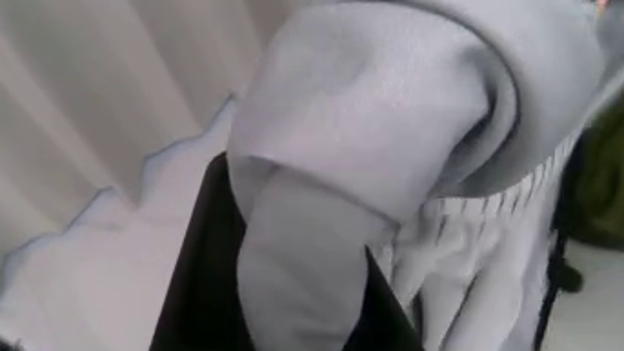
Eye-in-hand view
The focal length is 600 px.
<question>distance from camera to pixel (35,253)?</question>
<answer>135.5 centimetres</answer>
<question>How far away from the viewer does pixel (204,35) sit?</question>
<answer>131.2 centimetres</answer>
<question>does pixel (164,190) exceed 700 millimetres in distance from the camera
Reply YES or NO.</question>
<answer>YES</answer>
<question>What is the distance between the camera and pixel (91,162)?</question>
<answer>127.1 centimetres</answer>
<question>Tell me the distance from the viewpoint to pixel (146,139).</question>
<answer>140.8 centimetres</answer>
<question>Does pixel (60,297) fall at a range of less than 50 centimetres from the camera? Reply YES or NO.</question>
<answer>NO</answer>
